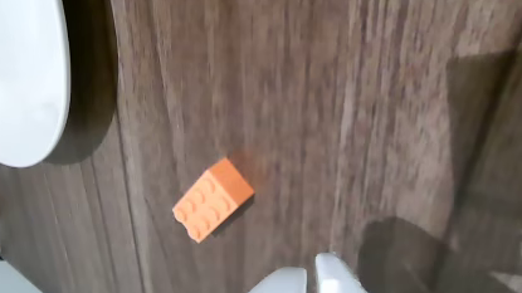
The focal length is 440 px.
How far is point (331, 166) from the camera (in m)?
0.123
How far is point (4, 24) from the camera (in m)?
0.190
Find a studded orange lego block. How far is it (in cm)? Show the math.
Location: (222, 189)
Edge pixels: (196, 184), (226, 217)
Size in pixels = sqrt((226 - 196)^2 + (217 - 184)^2) = 45 px
Actual size: about 1.5 cm
Depth = focal length * actual size / size in pixels = 440 * 1.5 / 45 = 14.7 cm
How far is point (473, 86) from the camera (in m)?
0.094
